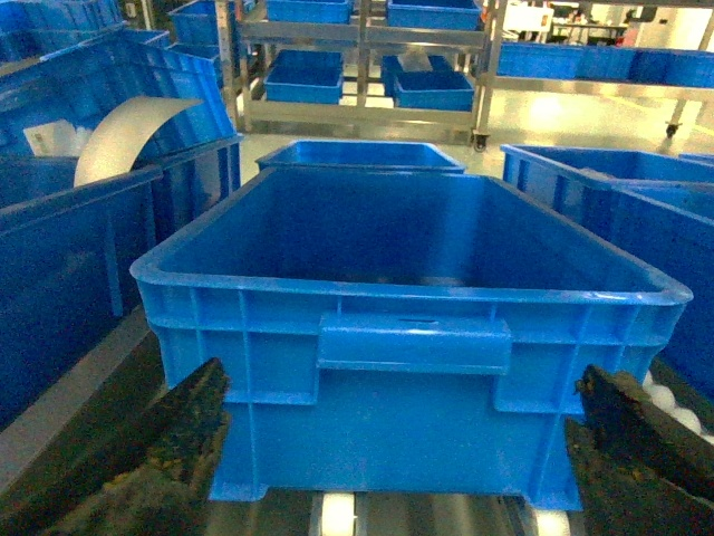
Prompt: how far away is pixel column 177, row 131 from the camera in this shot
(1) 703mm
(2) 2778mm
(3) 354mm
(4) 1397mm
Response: 1

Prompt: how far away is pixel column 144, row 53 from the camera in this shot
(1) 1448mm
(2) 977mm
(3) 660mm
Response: 3

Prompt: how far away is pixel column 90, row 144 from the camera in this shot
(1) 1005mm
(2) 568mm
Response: 2

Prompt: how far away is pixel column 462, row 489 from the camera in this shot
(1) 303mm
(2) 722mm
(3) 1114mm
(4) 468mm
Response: 1

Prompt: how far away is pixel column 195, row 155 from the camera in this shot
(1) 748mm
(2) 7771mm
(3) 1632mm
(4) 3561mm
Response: 1

